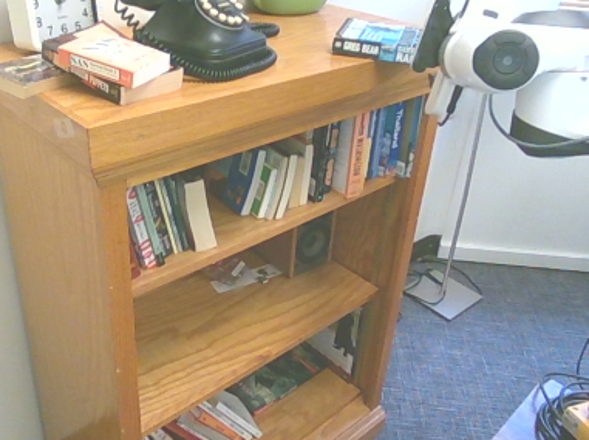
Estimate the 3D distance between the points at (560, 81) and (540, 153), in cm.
9.2
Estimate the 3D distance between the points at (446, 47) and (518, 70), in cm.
14.1
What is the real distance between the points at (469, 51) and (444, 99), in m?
0.172
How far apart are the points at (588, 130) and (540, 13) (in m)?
0.150
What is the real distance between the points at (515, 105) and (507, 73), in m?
0.099
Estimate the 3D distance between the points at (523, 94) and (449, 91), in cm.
13.1
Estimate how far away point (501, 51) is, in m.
0.698
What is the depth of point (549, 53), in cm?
70.1
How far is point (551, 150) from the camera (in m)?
0.753
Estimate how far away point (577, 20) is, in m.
0.715
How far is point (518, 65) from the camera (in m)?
0.697
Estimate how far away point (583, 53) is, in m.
0.715
